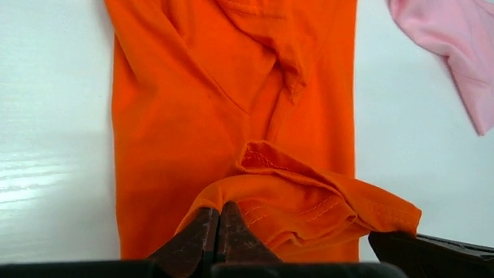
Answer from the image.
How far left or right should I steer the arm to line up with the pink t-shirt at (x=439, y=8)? 24.7 cm right, roughly.
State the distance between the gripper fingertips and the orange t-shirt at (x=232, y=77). roughly 13.4 cm
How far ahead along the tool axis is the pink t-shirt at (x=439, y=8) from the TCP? 30.2 cm.
